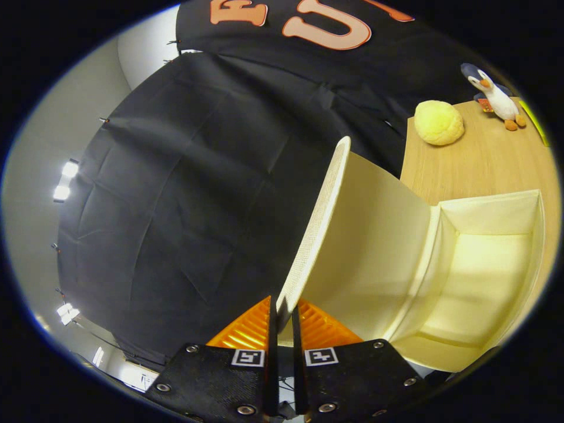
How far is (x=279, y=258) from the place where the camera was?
2.806 feet

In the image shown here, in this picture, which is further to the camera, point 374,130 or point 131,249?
point 374,130

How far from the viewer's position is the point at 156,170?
71.4 cm

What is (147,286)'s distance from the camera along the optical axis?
66.9cm

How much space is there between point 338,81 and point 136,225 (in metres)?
1.273

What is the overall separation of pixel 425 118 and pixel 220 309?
118.2cm

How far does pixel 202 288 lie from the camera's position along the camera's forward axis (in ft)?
2.463

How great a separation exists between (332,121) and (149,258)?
118.9cm

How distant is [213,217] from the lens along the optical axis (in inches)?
30.91

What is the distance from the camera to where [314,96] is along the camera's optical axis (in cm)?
84.7

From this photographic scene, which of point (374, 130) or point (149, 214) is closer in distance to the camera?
point (149, 214)

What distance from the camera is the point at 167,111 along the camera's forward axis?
71.6 cm

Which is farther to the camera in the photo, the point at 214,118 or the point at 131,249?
the point at 214,118

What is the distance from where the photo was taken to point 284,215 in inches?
34.22

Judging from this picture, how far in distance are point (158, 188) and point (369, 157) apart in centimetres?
109.1

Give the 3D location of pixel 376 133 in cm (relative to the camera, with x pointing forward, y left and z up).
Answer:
(91.7, -53.7, 51.7)

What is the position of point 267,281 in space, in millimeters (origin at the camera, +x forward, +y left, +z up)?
(833, 66, -367)

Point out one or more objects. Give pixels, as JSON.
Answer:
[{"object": "bench", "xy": [481, 159]}, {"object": "small plush penguin", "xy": [495, 95]}, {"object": "open storage box", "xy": [486, 258]}, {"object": "storage box lid", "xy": [369, 235]}]
